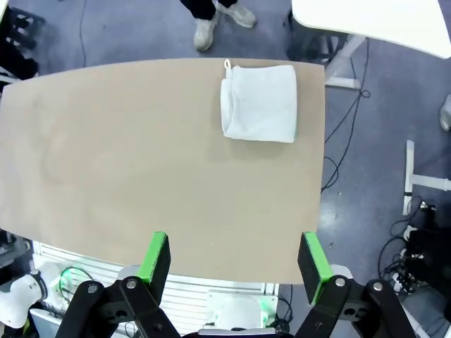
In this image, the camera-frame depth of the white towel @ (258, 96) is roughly 23.0in.
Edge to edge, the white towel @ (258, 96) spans 7.1in.
